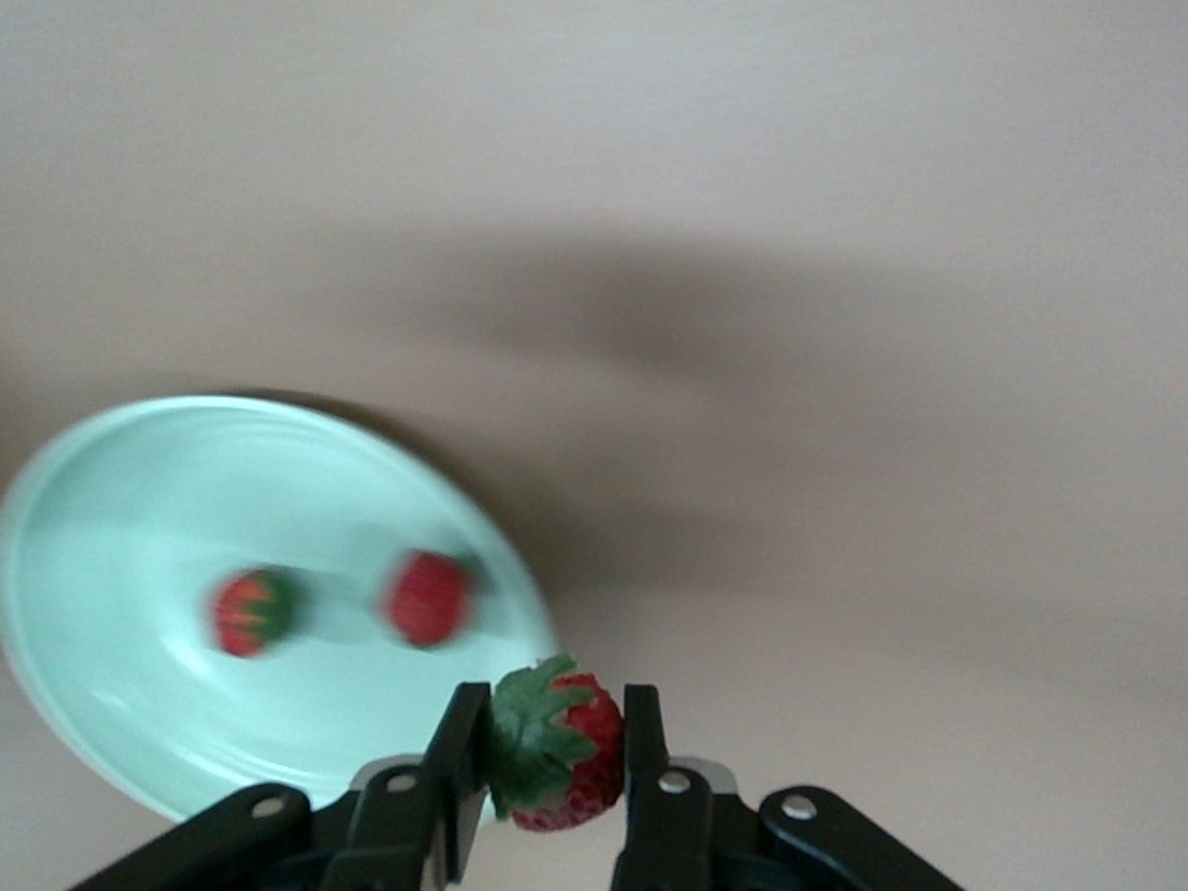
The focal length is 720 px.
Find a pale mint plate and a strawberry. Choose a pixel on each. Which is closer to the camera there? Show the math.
Pale mint plate: pixel (162, 496), depth ≈ 26.3 cm
Strawberry: pixel (554, 741), depth ≈ 13.9 cm
Comparison: 13.9 < 26.3
Answer: strawberry
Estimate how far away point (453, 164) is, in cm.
21.6
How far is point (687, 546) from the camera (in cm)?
25.9
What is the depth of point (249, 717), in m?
0.299
